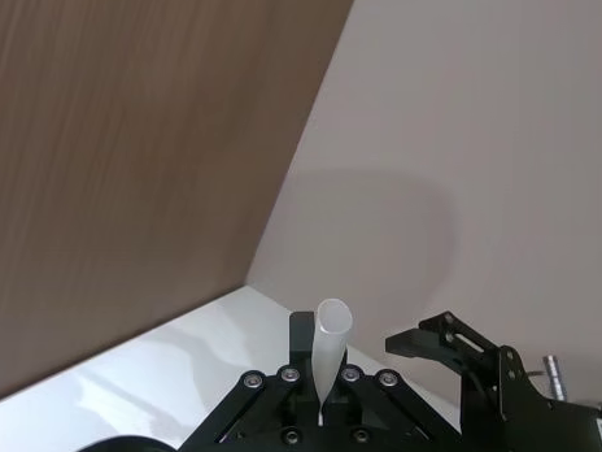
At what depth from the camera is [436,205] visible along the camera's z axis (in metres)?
0.686

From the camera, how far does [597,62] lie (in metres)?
0.582

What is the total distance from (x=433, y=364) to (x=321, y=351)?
61.2cm

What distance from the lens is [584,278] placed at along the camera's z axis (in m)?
0.629

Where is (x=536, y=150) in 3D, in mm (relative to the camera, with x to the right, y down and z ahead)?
(289, -93, 625)

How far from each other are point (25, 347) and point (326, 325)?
36.4 cm

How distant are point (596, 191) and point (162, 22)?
520 millimetres

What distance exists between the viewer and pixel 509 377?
0.258 metres

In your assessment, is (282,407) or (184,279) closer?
(282,407)

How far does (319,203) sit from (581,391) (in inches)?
16.67

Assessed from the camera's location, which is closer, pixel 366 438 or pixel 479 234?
pixel 366 438

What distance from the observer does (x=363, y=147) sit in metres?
0.711

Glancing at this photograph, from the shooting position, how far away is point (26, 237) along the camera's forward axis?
1.201ft

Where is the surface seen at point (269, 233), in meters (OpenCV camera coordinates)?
(-0.049, 0.011, 0.791)

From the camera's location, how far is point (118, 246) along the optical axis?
47.3 centimetres

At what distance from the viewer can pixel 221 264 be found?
708 millimetres

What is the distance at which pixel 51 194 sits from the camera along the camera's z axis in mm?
368

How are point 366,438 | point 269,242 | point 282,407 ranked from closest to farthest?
1. point 366,438
2. point 282,407
3. point 269,242

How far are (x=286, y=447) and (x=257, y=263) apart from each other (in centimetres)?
69.0

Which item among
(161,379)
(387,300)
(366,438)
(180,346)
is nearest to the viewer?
(366,438)

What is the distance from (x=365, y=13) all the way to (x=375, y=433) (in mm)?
652

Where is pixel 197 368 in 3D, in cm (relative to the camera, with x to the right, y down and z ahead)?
(-11.6, 15.9, 57.4)

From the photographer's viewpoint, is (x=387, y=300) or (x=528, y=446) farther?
(x=387, y=300)
